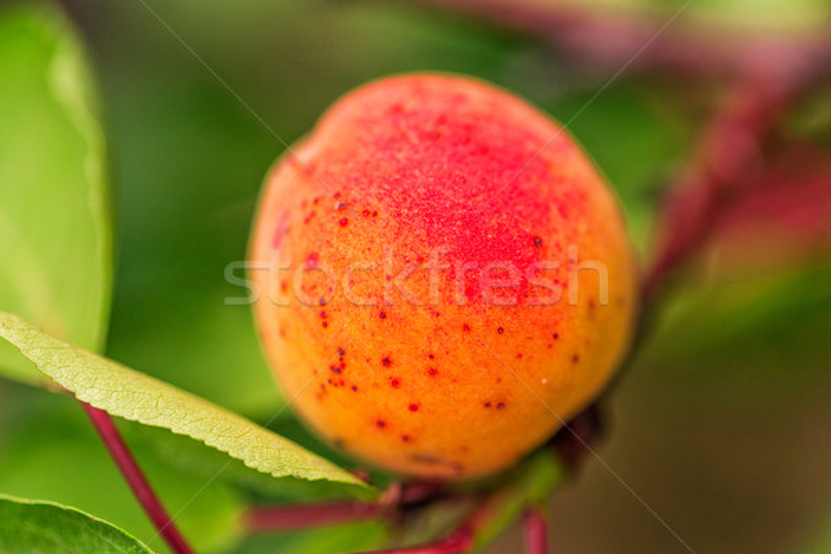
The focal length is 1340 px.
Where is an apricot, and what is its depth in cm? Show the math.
Pixel: (439, 276)
Edges: (392, 79), (486, 472)
Size in pixels = √((486 - 392)² + (472 - 79)²) = 404 px
True size ≈ 4.5 cm
Depth = focal length × true size / size in pixels = 1340 × 4.5 / 404 = 14.9 cm
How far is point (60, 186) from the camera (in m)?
0.18
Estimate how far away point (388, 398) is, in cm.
14.6
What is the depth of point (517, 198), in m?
0.15
